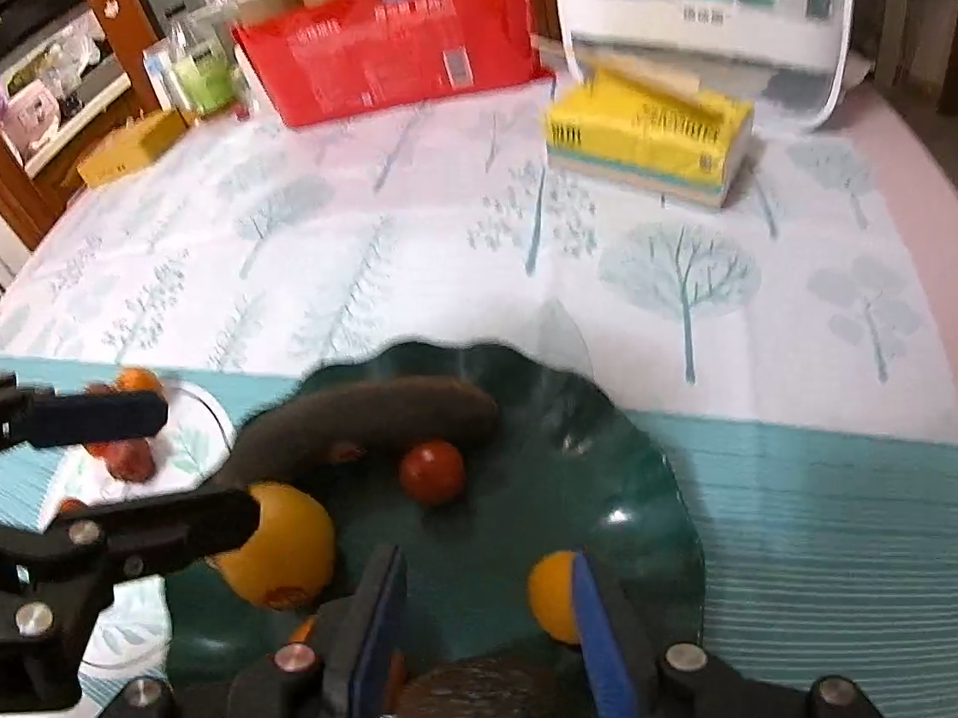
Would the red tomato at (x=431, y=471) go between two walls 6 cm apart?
yep
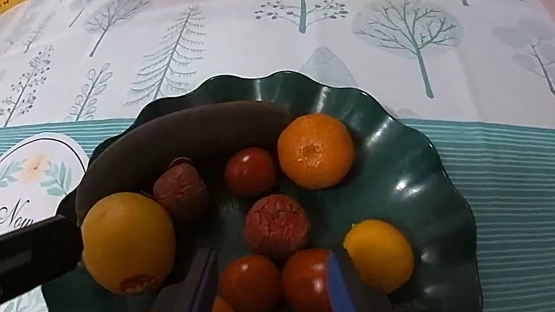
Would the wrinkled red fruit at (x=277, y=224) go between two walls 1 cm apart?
nope
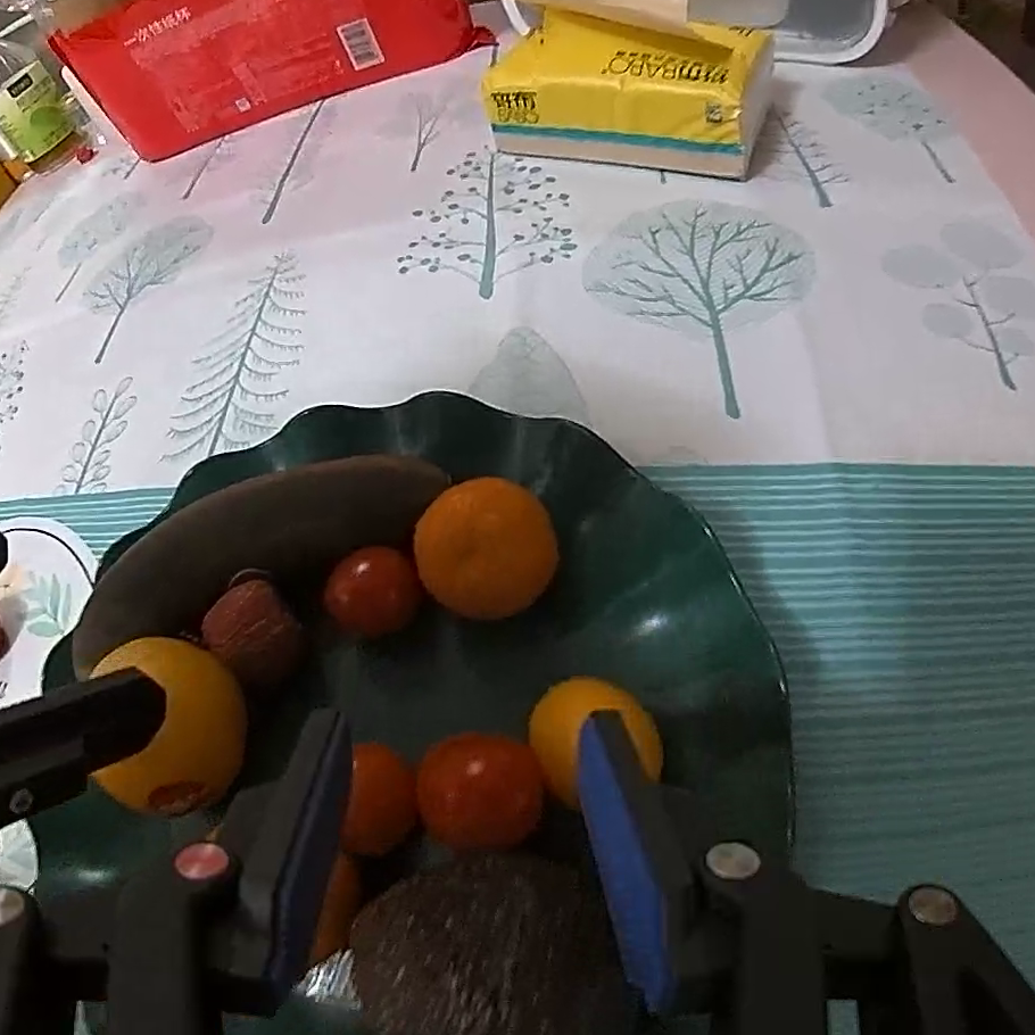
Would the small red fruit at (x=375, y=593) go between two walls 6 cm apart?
yep
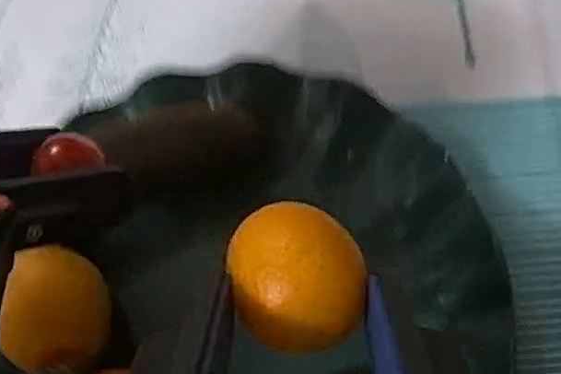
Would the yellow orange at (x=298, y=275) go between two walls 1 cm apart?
nope
